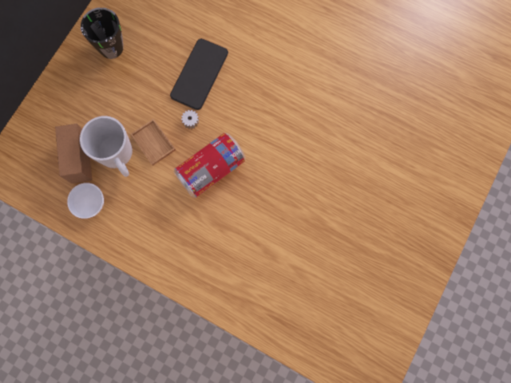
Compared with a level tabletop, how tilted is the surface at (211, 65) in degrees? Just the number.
0

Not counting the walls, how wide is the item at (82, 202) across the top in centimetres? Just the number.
6.3

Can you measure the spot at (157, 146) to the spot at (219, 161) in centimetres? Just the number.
14.4

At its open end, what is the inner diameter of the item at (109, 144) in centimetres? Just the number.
7.4

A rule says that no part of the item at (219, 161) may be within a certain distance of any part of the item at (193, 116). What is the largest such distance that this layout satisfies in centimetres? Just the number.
5.3

